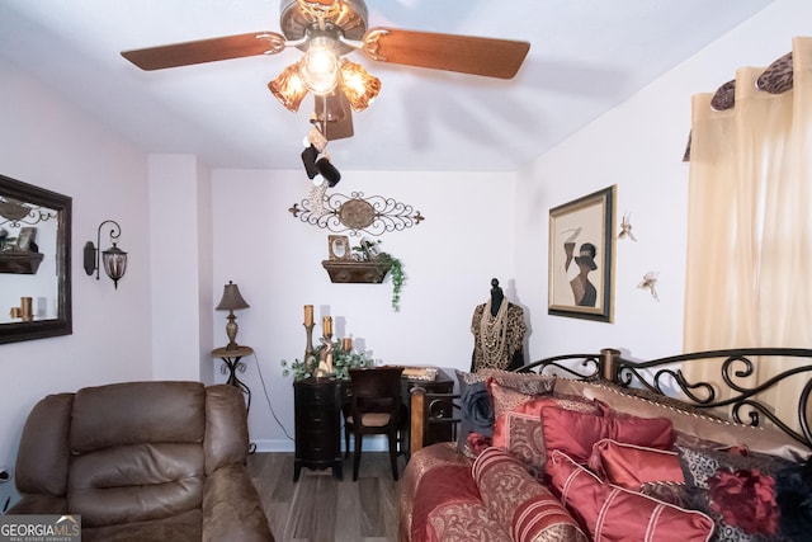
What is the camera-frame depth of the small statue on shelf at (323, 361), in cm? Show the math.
Edge pixels: (324, 341), (324, 377)
Real span across the line of sight ≈ 28.5 cm
Span in the image = 377 - 341 = 36 px
Focal length ≈ 370 px
Distance from the camera = focal length × real span / span in the image = 370 × 28.5 / 36 = 292.9 cm
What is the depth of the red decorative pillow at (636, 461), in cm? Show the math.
Edge pixels: (588, 461), (684, 479)
Real span across the line of sight ≈ 30.8 cm
Span in the image = √((684 - 588)² + (479 - 461)²) = 98 px
Distance from the camera = focal length × real span / span in the image = 370 × 30.8 / 98 = 116.3 cm
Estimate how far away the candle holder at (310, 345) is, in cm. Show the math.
Edge pixels: (310, 324), (310, 361)
Real span across the line of sight ≈ 30.5 cm
Span in the image = 361 - 324 = 37 px
Distance from the camera = focal length × real span / span in the image = 370 × 30.5 / 37 = 305.0 cm
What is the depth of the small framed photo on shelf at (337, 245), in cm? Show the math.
Edge pixels: (339, 234), (339, 259)
Real span across the line of sight ≈ 22.3 cm
Span in the image = 259 - 234 = 25 px
Distance from the camera = focal length × real span / span in the image = 370 × 22.3 / 25 = 330.0 cm
